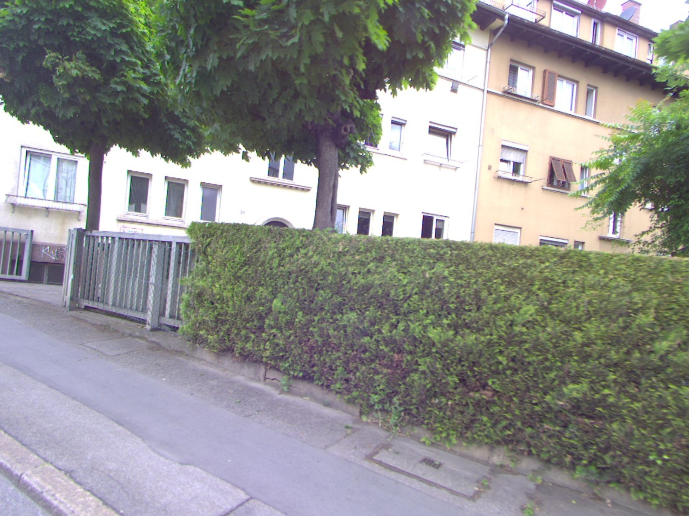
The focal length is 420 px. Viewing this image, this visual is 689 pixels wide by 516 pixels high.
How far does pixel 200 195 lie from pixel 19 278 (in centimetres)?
439

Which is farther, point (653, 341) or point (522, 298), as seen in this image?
point (522, 298)

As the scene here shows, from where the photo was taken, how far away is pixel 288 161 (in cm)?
487

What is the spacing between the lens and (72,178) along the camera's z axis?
10.7 m

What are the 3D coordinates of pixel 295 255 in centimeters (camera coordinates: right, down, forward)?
(-48, -2, 421)

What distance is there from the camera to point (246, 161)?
4.58 meters

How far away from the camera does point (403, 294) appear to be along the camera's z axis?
3475 mm

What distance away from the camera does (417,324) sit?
3.37 meters

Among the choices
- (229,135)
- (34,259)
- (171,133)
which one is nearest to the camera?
(229,135)

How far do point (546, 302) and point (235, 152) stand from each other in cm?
327

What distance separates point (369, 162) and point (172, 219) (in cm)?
800

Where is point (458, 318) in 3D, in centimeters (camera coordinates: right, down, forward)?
(88, 44, 320)

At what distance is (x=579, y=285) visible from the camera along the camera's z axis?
2791mm

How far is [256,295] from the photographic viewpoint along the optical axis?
14.2 feet

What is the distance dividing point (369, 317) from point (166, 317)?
340cm

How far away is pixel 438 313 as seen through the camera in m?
3.27

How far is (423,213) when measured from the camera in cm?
1409

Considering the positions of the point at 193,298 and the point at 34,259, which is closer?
the point at 193,298

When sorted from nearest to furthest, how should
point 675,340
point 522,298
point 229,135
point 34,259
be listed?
point 675,340 → point 522,298 → point 229,135 → point 34,259

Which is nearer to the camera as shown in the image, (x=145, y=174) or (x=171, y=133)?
(x=171, y=133)

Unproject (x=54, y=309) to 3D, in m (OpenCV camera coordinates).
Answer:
(-4.51, 0.78, 6.84)

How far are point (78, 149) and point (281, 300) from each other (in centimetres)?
533

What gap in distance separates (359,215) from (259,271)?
30.1 feet
